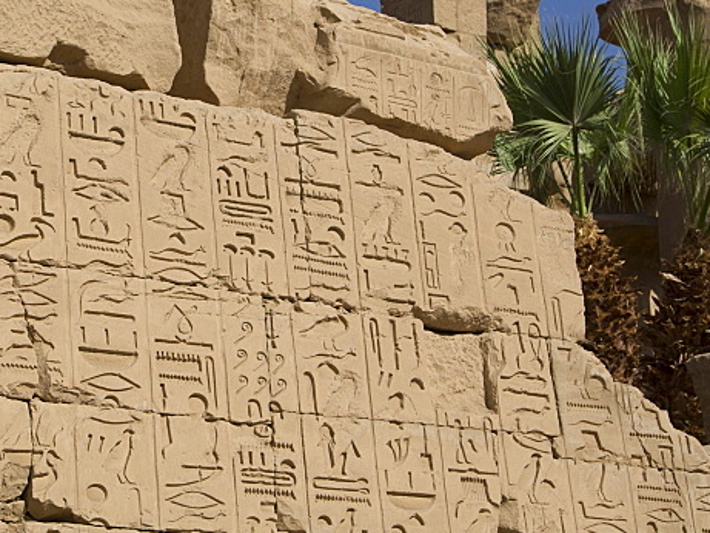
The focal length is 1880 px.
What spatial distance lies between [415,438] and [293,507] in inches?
23.2

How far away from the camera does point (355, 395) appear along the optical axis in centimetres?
639

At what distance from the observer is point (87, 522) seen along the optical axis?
5686mm

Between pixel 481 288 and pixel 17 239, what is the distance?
1842 mm

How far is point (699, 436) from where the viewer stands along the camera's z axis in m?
10.1

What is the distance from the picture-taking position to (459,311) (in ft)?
22.2

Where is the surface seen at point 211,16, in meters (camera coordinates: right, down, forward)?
(-0.50, -0.88, 6.57)

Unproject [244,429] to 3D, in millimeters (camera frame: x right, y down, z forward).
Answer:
(-359, 526, 6102)

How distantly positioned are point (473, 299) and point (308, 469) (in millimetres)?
1023

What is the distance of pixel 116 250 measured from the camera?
19.8ft

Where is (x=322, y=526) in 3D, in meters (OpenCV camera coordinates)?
(-0.11, 0.84, 6.14)

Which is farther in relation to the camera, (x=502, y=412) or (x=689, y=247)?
(x=689, y=247)

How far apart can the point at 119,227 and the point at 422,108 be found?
1.48m

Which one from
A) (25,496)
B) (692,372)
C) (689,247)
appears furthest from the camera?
(689,247)

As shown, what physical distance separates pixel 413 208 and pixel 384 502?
1.11 metres

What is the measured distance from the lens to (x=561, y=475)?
6823 mm

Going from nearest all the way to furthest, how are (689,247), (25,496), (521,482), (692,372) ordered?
(25,496) → (521,482) → (692,372) → (689,247)

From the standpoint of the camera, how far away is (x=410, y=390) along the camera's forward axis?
21.4 feet

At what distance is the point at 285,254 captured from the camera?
6397 millimetres

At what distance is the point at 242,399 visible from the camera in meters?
6.13

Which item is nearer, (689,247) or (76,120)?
(76,120)

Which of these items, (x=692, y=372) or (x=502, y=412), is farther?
(x=692, y=372)

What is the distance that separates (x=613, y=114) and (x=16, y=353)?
655cm
